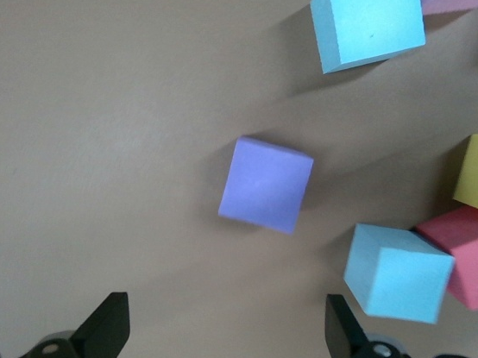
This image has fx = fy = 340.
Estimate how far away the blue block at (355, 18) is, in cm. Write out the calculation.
Real span ≈ 7.9 cm
Edge pixels: (314, 26), (421, 7)
Apparent span = √((421 - 314)² + (26 - 7)²) = 109 px
Depth = focal length × real span / apparent span = 340 × 7.9 / 109 = 24.6 cm
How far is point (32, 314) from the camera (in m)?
0.342
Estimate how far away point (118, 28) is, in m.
0.287
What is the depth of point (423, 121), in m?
0.301
